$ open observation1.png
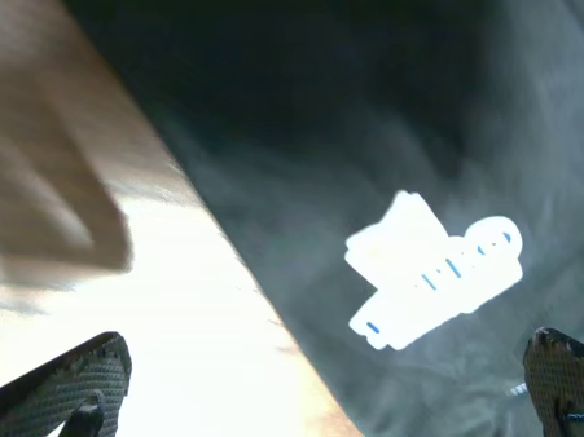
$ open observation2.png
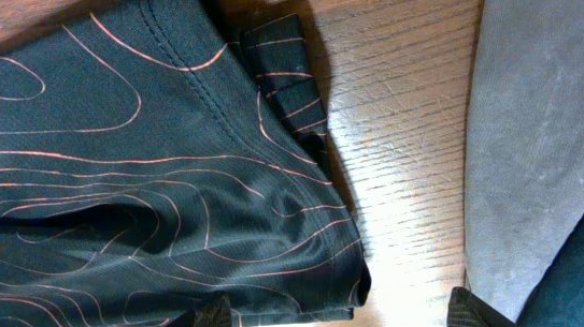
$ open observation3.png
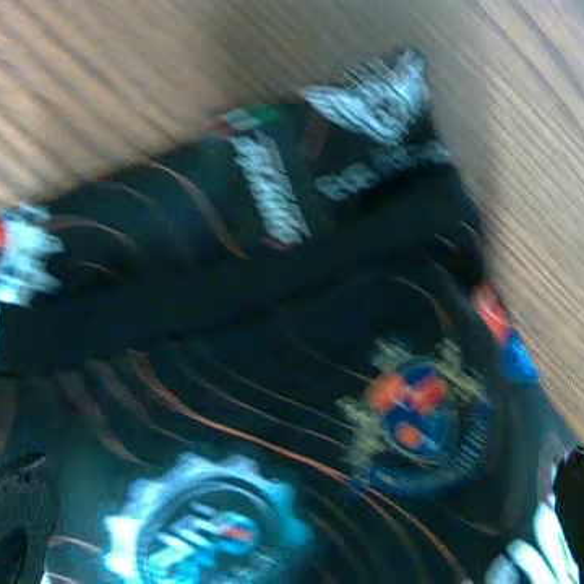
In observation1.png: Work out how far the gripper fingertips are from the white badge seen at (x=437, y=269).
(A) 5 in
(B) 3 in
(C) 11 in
(B)

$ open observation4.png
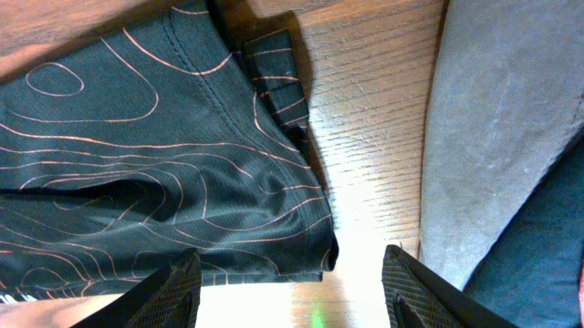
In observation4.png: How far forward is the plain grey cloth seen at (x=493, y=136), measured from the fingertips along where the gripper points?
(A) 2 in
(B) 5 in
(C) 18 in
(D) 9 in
(A)

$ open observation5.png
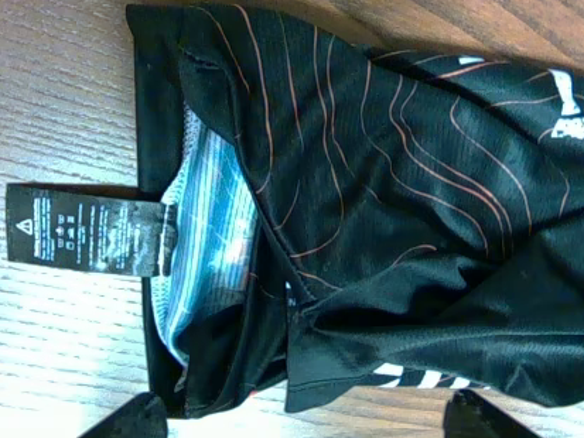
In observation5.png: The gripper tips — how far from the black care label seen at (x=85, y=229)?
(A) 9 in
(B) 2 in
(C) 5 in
(C)

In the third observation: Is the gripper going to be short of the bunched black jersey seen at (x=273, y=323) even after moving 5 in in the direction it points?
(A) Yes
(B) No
(B)

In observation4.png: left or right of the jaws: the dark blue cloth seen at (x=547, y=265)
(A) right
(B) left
(A)

